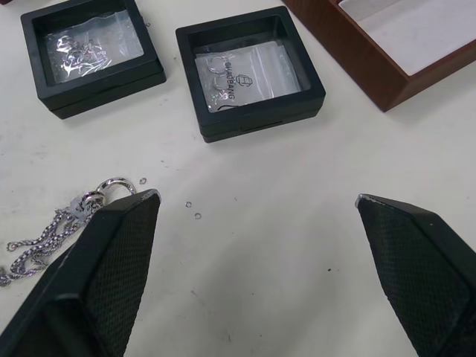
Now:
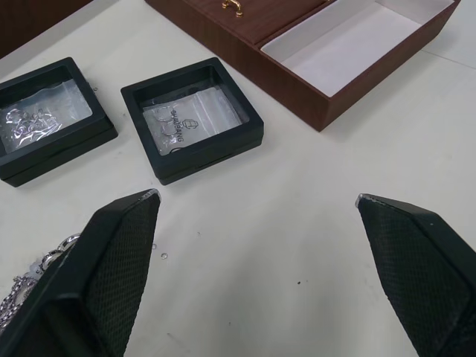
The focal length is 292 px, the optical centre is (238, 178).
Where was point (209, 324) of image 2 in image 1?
[233, 293]
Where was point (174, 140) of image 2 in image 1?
[224, 97]
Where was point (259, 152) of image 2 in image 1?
[313, 124]
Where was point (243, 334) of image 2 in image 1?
[265, 309]
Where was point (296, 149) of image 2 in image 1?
[354, 128]
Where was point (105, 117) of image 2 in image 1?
[156, 59]
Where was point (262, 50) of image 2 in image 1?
[340, 5]
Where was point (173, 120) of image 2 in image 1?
[226, 74]
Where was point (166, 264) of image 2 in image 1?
[199, 225]
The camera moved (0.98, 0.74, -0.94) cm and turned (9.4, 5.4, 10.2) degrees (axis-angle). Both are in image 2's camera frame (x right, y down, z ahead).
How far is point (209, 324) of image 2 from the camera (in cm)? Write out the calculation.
Same point in image 1: (233, 293)
Lens distortion: small
Without the rotation = (233, 293) rotated by (-9.4, -5.4, -10.2) degrees = (231, 354)
Parallax in y = 354 − 324 = 30 px
Pixels from centre = 354 − 178 = 176 px
Depth = (focal length × move down − pixels from centre × move ahead) / parallax = (292 × 0.74 − 176 × (-0.94)) / 30 = (216.08 − (-165.44)) / 30 = 381.52 / 30 = 12.7 cm
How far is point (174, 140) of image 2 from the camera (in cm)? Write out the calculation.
Same point in image 1: (224, 97)
Lens distortion: small
Without the rotation = (224, 97) rotated by (-9.4, -5.4, -10.2) degrees = (187, 152)
Parallax in x = 187 − 174 = 13 px
Pixels from centre = 187 − 238 = -51 px
Depth = (focal length × move right − pixels from centre × move ahead) / parallax = (292 × 0.98 − (-51) × (-0.94)) / 13 = (286.16 − 47.94) / 13 = 238.22 / 13 = 18.3 cm
